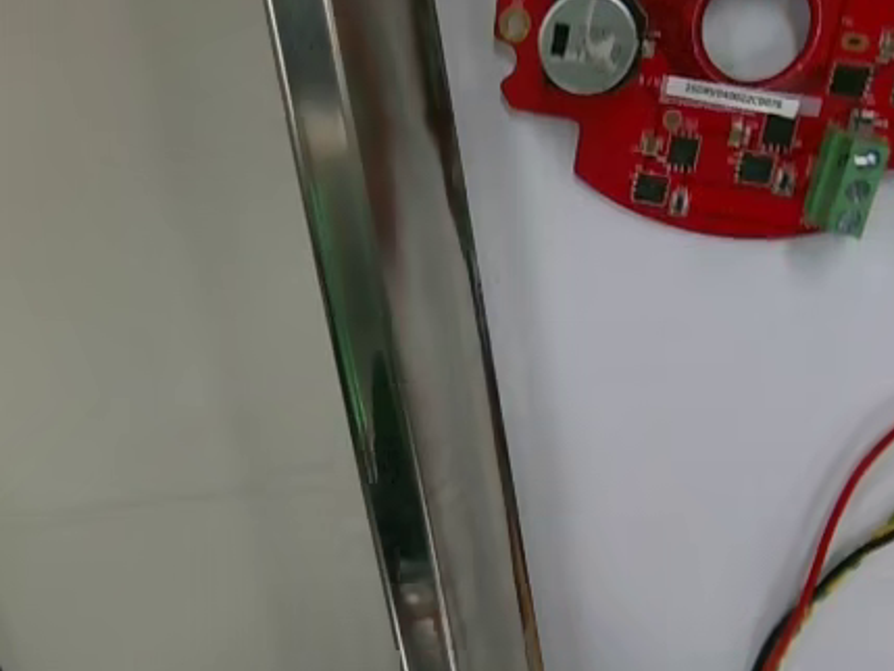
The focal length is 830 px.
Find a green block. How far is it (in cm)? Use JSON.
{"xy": [845, 182], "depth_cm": 14.2}
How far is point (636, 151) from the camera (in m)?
0.153
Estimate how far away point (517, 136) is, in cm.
15.9
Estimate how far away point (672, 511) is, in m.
0.175
